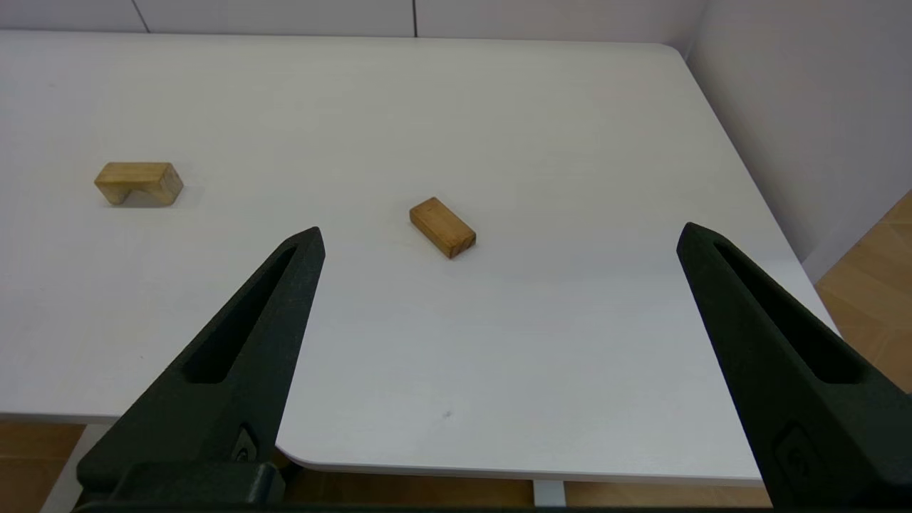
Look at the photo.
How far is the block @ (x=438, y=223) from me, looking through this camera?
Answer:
Looking through the camera, the block @ (x=438, y=223) is about 15.6 inches away.
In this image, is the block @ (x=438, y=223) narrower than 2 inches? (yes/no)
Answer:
Yes
